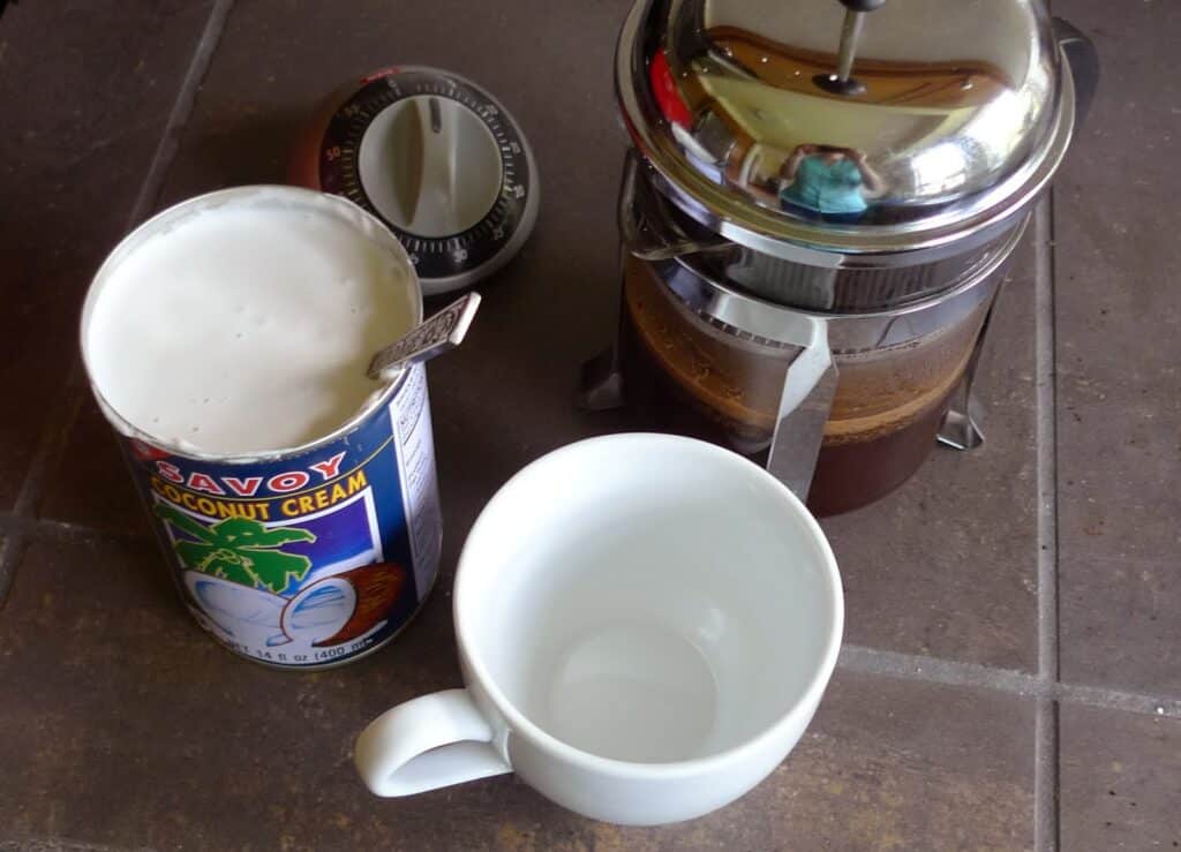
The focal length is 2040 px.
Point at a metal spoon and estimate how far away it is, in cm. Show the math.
Location: (427, 339)
Edges: (369, 377), (479, 303)
Size in pixels = √((479 − 369)² + (377 − 303)²) = 133 px
True size ≈ 2.9 cm
Distance = focal length × true size ÷ size in pixels = 2040 × 2.9 ÷ 133 = 44.5 cm
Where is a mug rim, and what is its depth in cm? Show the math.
Location: (676, 764)
Edges: (456, 641), (842, 609)
Size in pixels = √((842 − 456)² + (641 − 609)²) = 387 px
True size ≈ 8.6 cm
Distance = focal length × true size ÷ size in pixels = 2040 × 8.6 ÷ 387 = 45.3 cm
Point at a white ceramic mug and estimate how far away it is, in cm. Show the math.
Location: (627, 636)
Edges: (369, 785), (819, 527)
Size in pixels = √((819 − 369)² + (785 − 527)²) = 519 px
True size ≈ 12.9 cm
Distance = focal length × true size ÷ size in pixels = 2040 × 12.9 ÷ 519 = 50.7 cm
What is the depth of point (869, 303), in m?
0.49
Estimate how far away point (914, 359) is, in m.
0.52
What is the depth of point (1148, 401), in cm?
58.9
